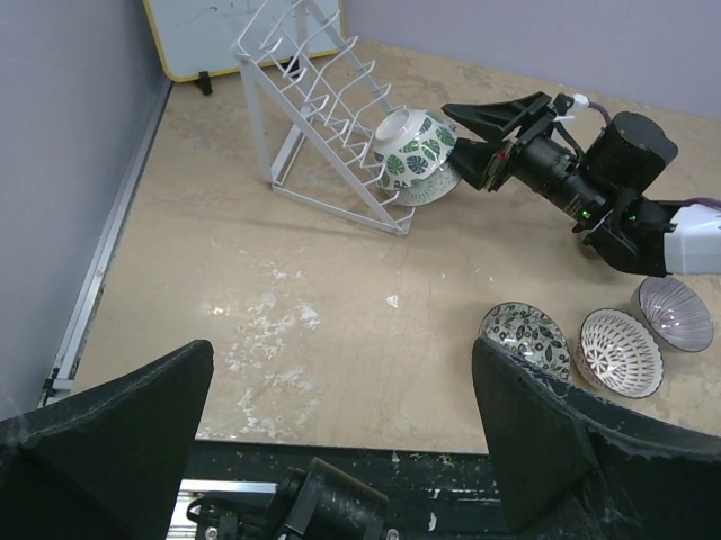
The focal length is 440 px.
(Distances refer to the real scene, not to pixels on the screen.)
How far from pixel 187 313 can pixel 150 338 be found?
46mm

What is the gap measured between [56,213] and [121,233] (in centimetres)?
8.3

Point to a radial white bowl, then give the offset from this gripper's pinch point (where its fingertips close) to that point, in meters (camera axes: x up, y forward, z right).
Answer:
(620, 351), offset (-0.075, 0.412, 0.336)

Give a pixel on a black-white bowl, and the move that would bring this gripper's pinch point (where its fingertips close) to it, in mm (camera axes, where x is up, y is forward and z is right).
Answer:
(524,335), offset (-51, 387, 202)

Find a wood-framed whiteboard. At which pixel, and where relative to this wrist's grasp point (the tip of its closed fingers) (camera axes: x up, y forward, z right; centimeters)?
(215, 34), offset (36.8, 47.3, -20.7)

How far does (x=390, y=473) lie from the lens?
47.3 cm

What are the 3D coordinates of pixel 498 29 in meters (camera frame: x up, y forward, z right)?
(0.446, 0.792, 0.242)

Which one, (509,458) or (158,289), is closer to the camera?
(509,458)

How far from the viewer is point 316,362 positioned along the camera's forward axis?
50.5cm

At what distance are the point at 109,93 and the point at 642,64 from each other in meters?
0.930

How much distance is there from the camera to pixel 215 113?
0.640 m

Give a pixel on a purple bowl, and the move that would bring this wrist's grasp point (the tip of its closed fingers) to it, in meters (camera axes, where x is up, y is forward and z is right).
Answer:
[673, 314], offset (-0.032, 0.463, 0.441)

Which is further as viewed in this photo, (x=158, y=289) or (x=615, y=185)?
(x=158, y=289)

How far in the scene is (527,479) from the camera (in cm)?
9.8

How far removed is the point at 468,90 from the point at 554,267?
1.228ft

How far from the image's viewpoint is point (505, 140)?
48.6 centimetres

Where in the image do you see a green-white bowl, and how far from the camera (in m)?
[411, 153], 0.523 m

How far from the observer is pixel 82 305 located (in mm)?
490

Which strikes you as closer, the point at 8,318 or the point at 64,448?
the point at 64,448

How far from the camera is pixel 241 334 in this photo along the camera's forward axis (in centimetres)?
50.0

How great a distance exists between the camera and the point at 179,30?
0.594 metres

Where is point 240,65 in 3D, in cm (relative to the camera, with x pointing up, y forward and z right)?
(20.9, 43.5, -12.6)
